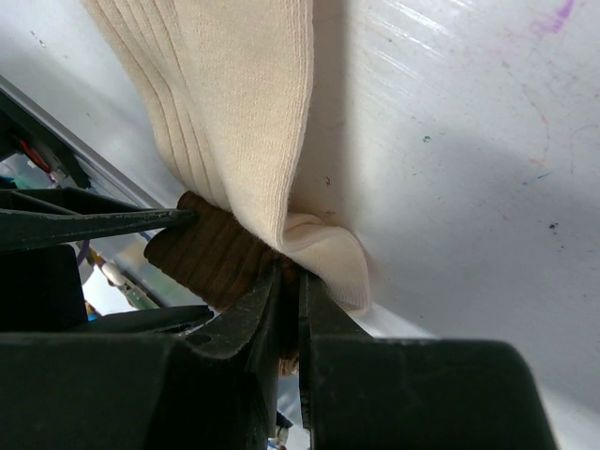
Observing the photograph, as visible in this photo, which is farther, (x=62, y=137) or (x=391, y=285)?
(x=62, y=137)

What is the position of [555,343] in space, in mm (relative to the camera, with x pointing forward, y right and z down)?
(93, 63, 31)

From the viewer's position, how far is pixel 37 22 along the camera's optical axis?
6.20 inches

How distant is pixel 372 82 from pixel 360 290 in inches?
3.01

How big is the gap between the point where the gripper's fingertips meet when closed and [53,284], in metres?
0.11

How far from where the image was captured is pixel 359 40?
0.226 feet

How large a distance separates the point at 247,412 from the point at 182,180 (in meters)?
0.11

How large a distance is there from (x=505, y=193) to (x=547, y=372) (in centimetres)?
6.4

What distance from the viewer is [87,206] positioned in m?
0.17

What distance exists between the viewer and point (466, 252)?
0.09m

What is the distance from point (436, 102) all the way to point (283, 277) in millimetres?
80

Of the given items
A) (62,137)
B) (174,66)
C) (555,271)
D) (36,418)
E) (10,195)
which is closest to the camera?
(36,418)

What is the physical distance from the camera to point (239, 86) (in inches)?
3.38

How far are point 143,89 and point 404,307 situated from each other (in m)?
0.12

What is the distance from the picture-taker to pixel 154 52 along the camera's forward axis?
0.11 m

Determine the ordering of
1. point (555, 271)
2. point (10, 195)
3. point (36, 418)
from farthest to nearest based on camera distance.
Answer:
point (10, 195) > point (555, 271) > point (36, 418)

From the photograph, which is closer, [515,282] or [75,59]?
[515,282]

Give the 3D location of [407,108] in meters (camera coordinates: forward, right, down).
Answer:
(0.073, 0.020, -0.023)

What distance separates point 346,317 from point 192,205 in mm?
92

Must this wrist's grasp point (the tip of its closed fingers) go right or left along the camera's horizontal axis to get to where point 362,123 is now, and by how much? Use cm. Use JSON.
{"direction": "right", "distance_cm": 1.8}

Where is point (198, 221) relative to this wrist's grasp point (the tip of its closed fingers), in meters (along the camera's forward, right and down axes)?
(0.001, -0.039, -0.019)

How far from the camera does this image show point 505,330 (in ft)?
0.33

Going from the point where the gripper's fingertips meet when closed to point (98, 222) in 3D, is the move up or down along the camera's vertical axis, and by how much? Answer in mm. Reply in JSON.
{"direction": "up", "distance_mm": 19}

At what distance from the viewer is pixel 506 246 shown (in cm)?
8.1

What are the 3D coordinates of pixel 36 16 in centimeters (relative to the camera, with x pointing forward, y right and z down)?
(15.5, -11.5, -8.8)

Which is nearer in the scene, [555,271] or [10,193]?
[555,271]

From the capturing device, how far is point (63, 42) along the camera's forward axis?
155 mm
